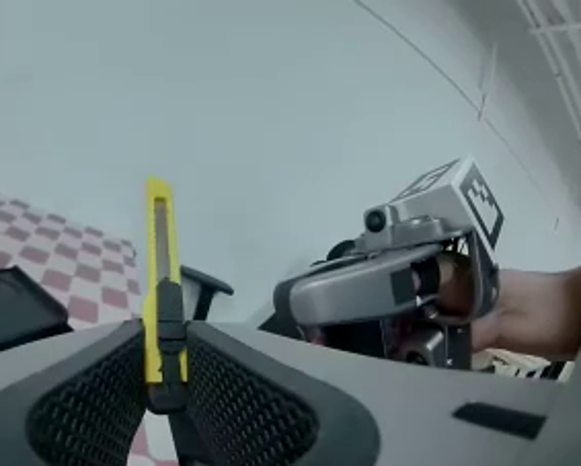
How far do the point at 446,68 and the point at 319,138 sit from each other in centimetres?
100.5

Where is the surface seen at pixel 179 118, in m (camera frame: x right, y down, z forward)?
(-0.376, -0.407, 0.999)

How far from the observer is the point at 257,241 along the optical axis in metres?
1.307

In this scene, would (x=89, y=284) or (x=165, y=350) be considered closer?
(x=165, y=350)

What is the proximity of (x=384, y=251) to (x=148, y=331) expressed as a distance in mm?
202

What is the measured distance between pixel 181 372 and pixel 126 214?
3.438 ft

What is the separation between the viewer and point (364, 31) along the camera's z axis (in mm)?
1322

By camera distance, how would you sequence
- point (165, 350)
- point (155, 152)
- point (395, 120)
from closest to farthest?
point (165, 350), point (155, 152), point (395, 120)

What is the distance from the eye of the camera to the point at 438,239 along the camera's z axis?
0.227 metres

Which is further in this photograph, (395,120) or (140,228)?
(395,120)

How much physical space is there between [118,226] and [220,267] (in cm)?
44.7

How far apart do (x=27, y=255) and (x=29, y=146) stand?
481 millimetres

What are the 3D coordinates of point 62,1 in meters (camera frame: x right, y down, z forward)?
(-0.712, -0.786, 0.652)

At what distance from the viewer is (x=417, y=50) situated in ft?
5.006

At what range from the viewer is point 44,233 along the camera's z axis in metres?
0.691

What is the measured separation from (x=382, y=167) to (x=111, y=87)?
127.2 cm

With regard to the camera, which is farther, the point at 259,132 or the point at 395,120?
the point at 395,120

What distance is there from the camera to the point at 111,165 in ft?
3.022

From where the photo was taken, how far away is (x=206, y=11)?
3.064ft

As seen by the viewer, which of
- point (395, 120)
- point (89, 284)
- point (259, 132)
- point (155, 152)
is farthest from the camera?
point (395, 120)

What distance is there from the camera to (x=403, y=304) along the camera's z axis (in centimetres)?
20.3

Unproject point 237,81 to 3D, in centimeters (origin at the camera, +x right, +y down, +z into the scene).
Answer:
(-17.2, -56.7, 107.2)

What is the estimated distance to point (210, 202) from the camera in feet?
3.781
